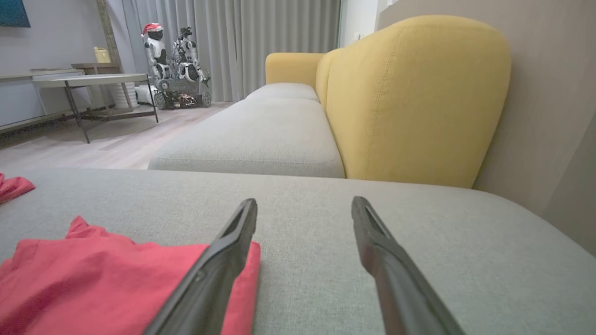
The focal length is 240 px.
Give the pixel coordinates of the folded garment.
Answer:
(101, 277)

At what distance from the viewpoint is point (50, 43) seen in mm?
2250

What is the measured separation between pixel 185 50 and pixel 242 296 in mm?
3611

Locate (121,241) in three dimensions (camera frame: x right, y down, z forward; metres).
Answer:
(-0.171, 0.072, 0.221)

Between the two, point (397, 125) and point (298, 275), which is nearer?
point (298, 275)

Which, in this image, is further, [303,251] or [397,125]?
[397,125]

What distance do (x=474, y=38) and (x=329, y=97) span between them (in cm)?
82.8

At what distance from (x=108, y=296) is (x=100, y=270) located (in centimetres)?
2.4

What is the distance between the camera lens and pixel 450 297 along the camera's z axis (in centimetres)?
20.5

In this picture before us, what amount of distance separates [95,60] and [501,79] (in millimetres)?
3681

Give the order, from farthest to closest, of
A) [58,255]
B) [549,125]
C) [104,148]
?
[104,148]
[549,125]
[58,255]

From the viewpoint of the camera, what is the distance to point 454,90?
487 millimetres

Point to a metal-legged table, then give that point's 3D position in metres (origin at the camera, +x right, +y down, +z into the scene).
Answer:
(90, 82), at (-1.496, -0.619, 1.714)

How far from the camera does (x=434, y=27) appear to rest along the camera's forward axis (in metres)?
0.475

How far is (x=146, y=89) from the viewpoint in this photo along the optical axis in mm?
3094

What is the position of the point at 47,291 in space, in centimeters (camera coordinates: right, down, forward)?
(-17.6, 8.7, 15.1)

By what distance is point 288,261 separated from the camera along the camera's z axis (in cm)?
24.0

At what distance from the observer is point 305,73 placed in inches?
106.34

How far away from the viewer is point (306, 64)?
105.43 inches
